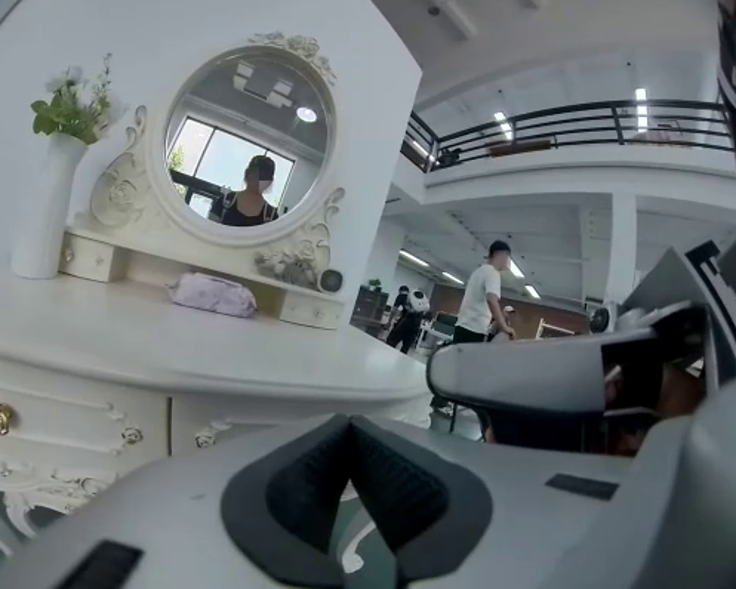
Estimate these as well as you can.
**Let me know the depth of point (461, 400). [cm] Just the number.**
9

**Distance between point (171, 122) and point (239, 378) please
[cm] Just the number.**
63

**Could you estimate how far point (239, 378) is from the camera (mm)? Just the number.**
198

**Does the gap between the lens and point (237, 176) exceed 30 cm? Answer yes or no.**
Yes.

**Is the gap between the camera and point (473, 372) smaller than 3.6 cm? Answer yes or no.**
No.

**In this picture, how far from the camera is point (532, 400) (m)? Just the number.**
0.07

